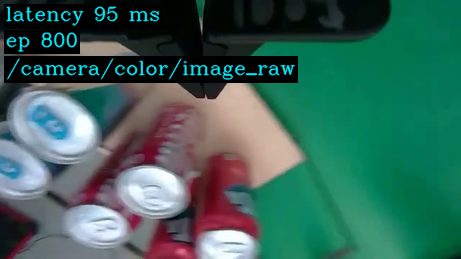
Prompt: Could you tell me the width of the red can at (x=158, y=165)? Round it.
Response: 2 inches.

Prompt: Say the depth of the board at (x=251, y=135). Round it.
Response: 12 inches.

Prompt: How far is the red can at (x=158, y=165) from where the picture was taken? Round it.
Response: 7 inches.

